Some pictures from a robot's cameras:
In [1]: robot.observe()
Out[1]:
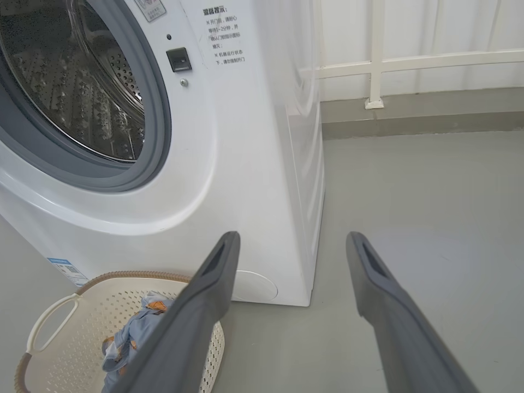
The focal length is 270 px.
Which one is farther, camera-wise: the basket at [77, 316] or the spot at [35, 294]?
The spot at [35, 294], I'd say.
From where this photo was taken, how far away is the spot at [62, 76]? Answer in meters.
I'd say 0.545 metres.
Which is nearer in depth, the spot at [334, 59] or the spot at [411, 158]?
The spot at [411, 158] is closer to the camera.
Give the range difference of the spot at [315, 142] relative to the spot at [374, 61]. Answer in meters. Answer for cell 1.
Close to -0.359 metres.
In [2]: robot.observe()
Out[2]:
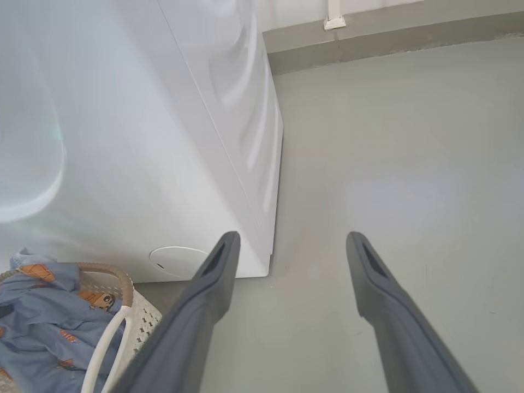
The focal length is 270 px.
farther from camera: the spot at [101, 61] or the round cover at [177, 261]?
The round cover at [177, 261] is farther.
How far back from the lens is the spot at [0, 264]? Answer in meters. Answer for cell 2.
The depth is 0.458 metres.
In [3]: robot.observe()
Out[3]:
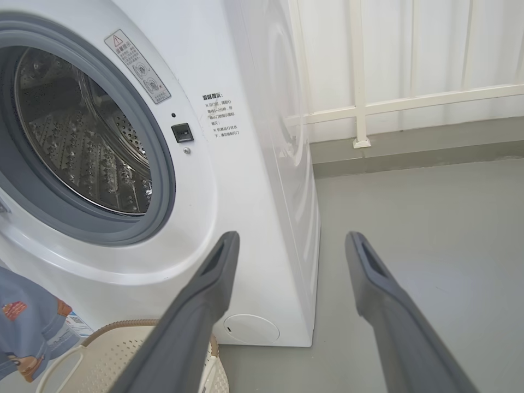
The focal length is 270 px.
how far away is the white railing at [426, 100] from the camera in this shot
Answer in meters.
Close to 0.959 metres.
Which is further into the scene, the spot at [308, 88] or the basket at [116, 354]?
the spot at [308, 88]
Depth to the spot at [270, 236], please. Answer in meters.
It's roughly 0.364 metres from the lens.
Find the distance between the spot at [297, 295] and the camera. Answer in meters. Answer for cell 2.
It's roughly 0.399 metres from the lens.
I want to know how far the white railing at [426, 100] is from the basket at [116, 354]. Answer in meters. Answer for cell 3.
Approximately 1.196 metres.
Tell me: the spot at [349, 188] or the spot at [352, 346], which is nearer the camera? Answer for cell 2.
It's the spot at [352, 346].
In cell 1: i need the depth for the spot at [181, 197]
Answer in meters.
0.407 metres or so.
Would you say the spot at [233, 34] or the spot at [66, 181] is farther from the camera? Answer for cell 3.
The farther one is the spot at [66, 181].
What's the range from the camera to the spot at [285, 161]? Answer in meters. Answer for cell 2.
It's 0.598 metres away.
